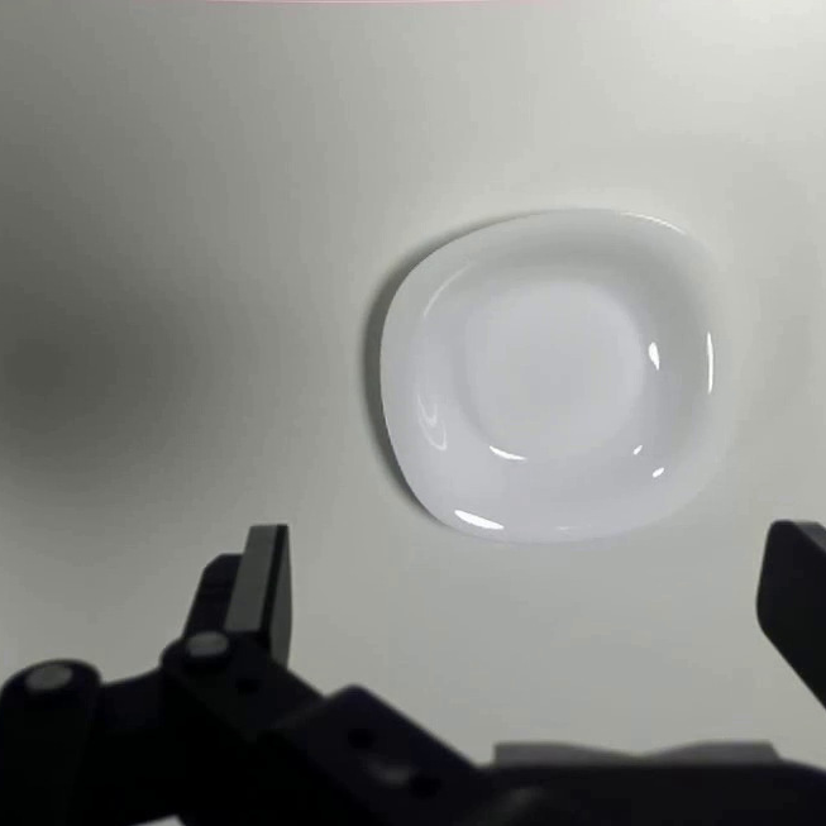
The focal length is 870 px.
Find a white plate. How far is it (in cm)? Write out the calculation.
Pixel: (557, 373)
Edge pixels: (377, 402), (715, 355)
Apparent size = √((715 - 377)² + (402 - 355)²) = 341 px
Real size ≈ 21.3 cm
Depth = focal length · real size / apparent size = 870 · 21.3 / 341 = 54.3 cm
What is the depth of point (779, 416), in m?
0.56
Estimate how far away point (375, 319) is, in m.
0.56
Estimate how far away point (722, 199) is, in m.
0.51
